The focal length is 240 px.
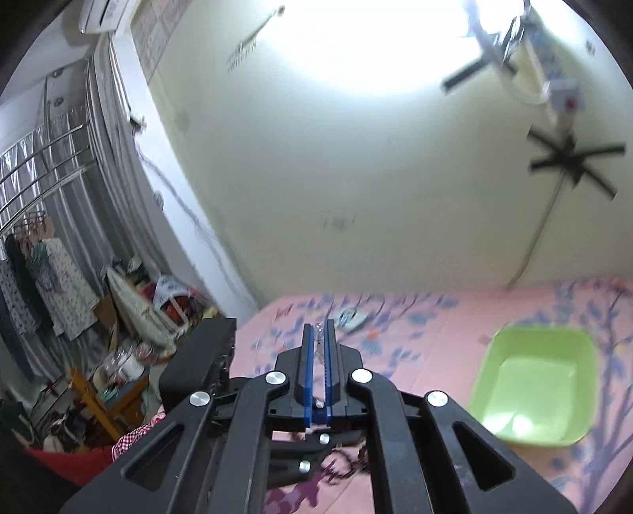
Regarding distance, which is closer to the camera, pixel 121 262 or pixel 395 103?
pixel 395 103

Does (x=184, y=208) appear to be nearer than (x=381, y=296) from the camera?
No

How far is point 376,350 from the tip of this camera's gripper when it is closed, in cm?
35.8

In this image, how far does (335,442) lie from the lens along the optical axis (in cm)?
15.3

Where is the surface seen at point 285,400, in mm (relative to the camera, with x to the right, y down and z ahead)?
(-11, 43, 72)

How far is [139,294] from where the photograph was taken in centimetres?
74.8

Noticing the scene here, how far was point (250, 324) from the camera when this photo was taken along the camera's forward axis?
76.8 cm

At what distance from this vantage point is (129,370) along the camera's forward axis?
66.3 cm

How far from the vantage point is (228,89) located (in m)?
0.466

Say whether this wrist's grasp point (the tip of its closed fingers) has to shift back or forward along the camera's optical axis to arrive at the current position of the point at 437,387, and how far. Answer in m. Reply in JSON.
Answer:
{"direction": "forward", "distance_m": 0.179}

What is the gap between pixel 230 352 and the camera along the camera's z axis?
0.155 metres

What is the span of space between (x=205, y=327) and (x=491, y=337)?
426mm

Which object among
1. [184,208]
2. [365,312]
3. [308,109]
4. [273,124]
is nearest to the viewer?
[308,109]

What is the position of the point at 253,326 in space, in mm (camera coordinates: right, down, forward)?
(-209, 184, 748)

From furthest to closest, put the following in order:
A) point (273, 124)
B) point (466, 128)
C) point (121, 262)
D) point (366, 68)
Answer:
point (121, 262), point (273, 124), point (366, 68), point (466, 128)

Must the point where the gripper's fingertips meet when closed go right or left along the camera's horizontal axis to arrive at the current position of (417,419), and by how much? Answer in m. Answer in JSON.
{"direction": "right", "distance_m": 0.030}

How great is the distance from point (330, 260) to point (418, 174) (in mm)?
320

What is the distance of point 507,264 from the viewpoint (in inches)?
13.87

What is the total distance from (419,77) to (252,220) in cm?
58.5

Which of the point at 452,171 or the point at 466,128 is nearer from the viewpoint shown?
the point at 466,128

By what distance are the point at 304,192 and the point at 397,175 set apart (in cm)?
22.6

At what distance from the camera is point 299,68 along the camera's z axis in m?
0.356

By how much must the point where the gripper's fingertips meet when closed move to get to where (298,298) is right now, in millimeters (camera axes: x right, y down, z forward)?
(-65, 60, 662)

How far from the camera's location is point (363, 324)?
530mm

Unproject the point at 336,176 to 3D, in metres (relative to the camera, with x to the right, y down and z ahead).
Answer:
(0.038, -0.189, 0.467)

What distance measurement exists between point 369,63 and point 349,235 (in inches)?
14.45

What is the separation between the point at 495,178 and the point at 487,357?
272mm
